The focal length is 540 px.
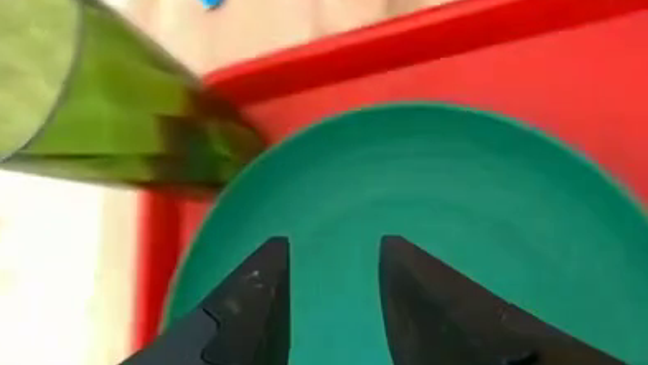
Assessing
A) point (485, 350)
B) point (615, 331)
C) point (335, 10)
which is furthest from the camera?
point (335, 10)

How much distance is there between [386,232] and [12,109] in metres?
0.191

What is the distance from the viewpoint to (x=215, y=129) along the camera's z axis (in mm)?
281

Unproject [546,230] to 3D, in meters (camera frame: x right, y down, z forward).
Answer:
(0.095, 0.020, 0.235)

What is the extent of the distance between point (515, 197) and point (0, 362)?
0.394 metres

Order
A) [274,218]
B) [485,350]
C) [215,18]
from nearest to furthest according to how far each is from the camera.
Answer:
[485,350] → [274,218] → [215,18]

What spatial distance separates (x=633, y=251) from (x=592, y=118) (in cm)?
7.2

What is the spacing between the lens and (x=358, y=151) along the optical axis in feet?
0.906

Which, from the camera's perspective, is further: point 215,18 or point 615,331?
point 215,18

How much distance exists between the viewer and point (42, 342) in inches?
15.09

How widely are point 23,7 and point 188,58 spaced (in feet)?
0.544

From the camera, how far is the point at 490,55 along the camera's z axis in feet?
0.923

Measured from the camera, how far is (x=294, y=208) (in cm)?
29.3

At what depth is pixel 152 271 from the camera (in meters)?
0.333

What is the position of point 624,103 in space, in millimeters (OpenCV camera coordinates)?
(135, -36, 250)

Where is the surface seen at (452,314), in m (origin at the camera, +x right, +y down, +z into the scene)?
(0.017, 0.017, 0.072)

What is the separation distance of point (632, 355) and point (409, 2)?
0.686 ft

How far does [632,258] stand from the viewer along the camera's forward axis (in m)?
0.209

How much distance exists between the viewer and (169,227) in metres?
0.344

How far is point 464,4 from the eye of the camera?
27.3cm

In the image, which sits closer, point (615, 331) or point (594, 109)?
point (615, 331)

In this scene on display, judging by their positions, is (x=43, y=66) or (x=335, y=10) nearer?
(x=43, y=66)

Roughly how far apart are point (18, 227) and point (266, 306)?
0.432 metres
